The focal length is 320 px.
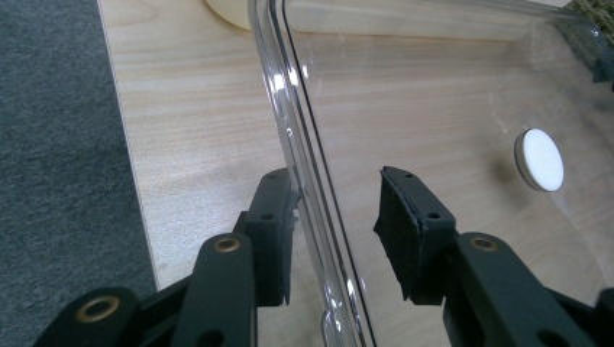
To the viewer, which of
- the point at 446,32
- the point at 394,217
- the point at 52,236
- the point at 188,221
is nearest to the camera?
the point at 394,217

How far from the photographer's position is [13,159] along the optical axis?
65.0 cm

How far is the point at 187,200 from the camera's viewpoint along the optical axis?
11.2 cm

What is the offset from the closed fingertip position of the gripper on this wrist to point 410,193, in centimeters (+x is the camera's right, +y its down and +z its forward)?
(1.7, -0.2, -3.2)

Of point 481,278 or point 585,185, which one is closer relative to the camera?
point 481,278

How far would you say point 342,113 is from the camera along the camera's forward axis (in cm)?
15.9

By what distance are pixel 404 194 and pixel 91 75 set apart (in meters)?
0.936

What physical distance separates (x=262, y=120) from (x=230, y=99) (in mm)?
16

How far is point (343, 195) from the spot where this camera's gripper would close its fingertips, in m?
0.020

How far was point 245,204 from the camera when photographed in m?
0.119

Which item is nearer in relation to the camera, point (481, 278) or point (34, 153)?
point (481, 278)

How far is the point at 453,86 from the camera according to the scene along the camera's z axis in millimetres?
210

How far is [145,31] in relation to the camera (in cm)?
13.5

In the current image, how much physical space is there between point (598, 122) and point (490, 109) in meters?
0.144

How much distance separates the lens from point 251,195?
12.1 centimetres

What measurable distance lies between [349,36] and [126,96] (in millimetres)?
124

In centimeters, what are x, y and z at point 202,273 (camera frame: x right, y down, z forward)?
(-2.0, 1.9, 6.0)

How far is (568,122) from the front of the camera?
25.3 cm

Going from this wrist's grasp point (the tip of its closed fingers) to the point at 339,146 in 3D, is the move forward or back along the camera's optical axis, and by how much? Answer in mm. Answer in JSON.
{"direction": "forward", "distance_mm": 35}

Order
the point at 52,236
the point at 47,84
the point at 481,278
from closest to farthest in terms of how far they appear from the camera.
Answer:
the point at 481,278 < the point at 52,236 < the point at 47,84

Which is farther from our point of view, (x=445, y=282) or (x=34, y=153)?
(x=34, y=153)

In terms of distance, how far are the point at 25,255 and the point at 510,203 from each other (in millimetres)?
797

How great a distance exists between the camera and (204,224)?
11.0 cm

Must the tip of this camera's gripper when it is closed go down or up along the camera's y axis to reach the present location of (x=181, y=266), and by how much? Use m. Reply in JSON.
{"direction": "down", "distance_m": 0.023}

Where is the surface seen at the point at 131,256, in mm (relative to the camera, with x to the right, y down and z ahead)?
(-376, 177, 664)

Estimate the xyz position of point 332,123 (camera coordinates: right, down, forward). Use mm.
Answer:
(12, -24, 154)
